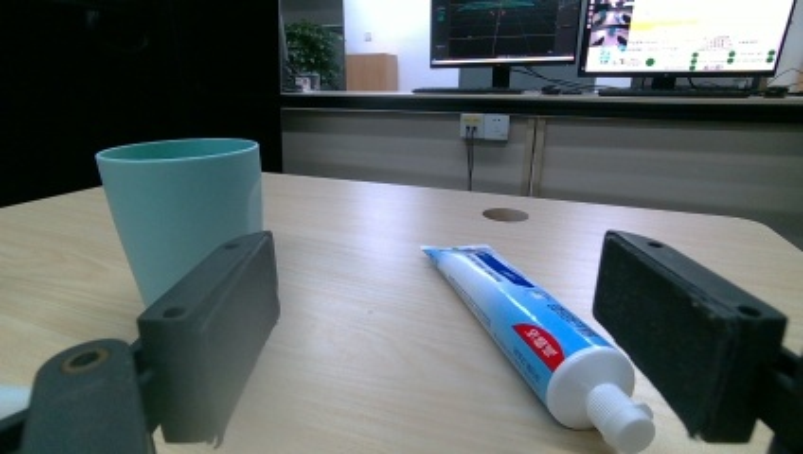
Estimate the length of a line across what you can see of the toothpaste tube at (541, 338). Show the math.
Physical span ~ 3.4 cm
Edge pixels: (515, 365), (568, 312)
Span in pixels = sqrt((568 - 515)**2 + (365 - 312)**2) = 75 px
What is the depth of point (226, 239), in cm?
23.1
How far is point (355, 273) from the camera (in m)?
0.309
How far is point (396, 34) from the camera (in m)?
2.587
